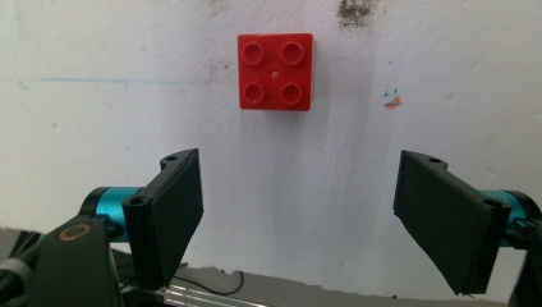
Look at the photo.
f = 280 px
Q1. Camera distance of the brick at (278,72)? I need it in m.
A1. 0.118 meters

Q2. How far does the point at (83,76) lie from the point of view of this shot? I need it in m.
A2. 0.185 meters

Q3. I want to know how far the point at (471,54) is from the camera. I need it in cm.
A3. 13.7 centimeters

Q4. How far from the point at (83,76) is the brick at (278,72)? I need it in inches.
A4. 5.8 inches

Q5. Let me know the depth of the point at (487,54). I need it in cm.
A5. 13.6 centimeters

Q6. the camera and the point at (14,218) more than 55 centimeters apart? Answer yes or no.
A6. no

